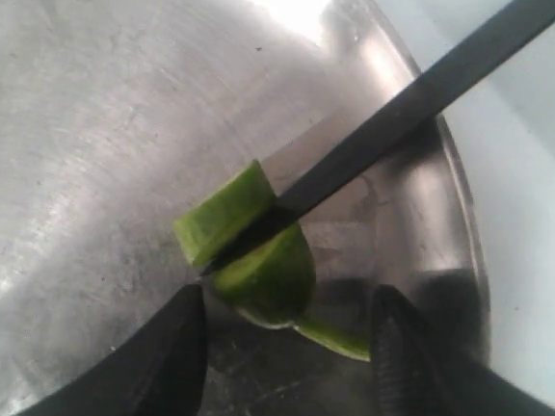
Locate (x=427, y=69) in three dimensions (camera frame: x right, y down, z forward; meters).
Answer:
(0.047, -0.043, 0.146)

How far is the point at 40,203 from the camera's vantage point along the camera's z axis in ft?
0.40

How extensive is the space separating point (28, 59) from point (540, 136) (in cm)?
15.3

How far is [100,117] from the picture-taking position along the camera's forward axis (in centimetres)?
12.7

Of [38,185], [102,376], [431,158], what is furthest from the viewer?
[431,158]

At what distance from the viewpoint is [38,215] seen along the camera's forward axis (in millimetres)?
121

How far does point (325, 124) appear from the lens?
139 mm

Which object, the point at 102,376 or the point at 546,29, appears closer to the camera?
the point at 102,376

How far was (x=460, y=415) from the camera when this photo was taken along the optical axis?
0.07 meters

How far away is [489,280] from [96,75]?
0.13m

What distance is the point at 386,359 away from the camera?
4.12 inches

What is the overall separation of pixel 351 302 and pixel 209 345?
4.0 centimetres

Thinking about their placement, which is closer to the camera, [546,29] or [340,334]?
[340,334]

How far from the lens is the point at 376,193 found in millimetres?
139

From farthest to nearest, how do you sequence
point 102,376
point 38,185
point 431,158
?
point 431,158 > point 38,185 > point 102,376

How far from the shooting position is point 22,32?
12.5cm

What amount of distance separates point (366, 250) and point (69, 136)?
0.09 meters

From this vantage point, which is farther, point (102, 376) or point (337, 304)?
point (337, 304)

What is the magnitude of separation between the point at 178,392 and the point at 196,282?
3.6 centimetres

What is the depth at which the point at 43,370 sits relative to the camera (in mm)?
117

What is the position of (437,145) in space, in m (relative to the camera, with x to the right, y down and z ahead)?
(0.049, -0.019, 0.144)

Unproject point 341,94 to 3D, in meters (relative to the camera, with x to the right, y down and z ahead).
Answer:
(0.019, -0.034, 0.141)
